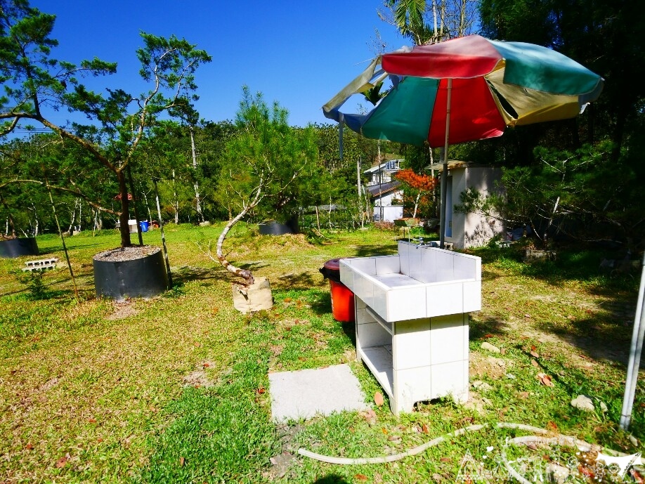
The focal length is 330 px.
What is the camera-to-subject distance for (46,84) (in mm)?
4953

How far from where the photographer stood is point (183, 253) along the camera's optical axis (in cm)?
1129

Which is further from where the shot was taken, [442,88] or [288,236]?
[288,236]

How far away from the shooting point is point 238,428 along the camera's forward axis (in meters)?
2.43

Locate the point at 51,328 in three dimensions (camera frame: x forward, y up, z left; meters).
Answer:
(4.60, -1.20, 3.75)

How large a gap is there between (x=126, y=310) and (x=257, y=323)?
2266mm

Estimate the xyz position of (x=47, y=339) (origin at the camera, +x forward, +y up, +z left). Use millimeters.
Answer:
(4270, -1256, 3537)

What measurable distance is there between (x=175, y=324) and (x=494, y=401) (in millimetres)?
3967

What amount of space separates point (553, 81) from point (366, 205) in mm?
16338

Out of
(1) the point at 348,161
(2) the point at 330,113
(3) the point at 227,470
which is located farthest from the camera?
(1) the point at 348,161

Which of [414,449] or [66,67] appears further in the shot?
[66,67]

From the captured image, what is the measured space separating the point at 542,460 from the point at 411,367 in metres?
0.89

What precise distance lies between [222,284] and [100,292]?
2116mm

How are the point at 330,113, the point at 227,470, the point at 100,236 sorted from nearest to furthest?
the point at 227,470, the point at 330,113, the point at 100,236

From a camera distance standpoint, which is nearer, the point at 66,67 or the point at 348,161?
the point at 66,67

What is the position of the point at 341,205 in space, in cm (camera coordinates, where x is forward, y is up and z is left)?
(1733, 191, -97)

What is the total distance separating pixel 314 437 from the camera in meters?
2.33

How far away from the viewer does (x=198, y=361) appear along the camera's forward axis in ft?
11.7

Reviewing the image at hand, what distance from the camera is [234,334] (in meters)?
4.20

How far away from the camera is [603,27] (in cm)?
650

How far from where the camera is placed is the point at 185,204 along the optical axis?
2442 centimetres

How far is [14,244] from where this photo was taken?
11320 mm

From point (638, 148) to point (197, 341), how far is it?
21.2 feet
